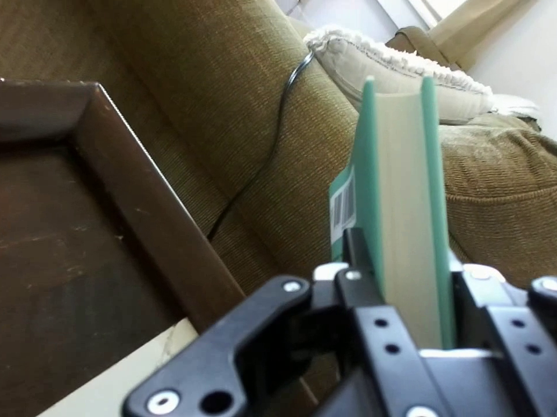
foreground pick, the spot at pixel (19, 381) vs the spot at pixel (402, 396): The spot at pixel (402, 396)
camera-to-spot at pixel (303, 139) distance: 0.48 m
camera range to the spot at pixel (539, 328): 0.09 m
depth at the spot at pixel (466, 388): 0.08 m
